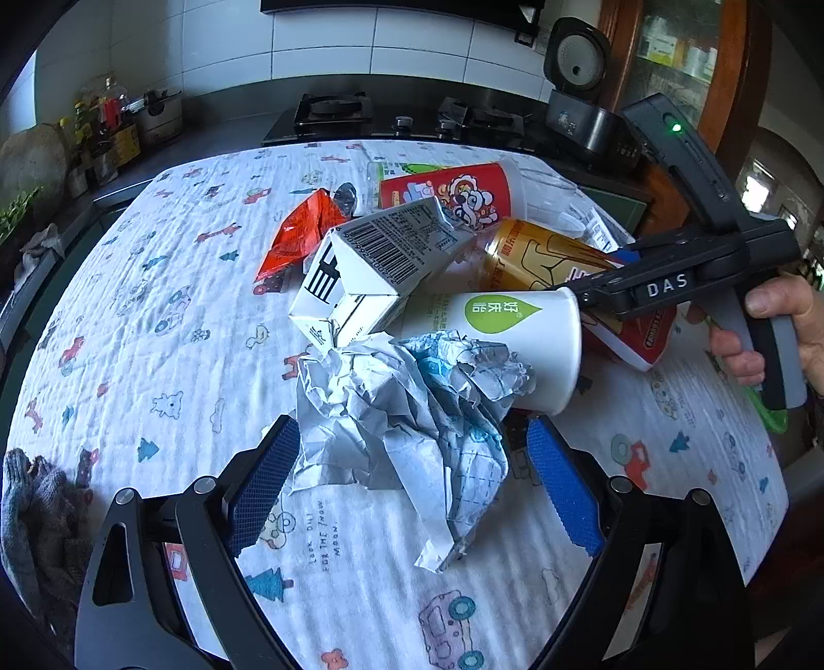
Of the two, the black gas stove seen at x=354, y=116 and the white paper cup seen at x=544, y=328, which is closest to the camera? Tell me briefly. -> Closer: the white paper cup
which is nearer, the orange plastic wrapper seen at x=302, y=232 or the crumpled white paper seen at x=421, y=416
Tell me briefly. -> The crumpled white paper is nearer the lens.
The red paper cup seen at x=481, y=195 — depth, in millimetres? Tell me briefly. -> Approximately 231 millimeters.
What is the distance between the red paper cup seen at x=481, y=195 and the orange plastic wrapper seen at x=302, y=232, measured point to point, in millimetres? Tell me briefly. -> Roughly 147 millimeters.
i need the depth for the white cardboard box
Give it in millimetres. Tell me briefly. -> Approximately 123 millimeters.
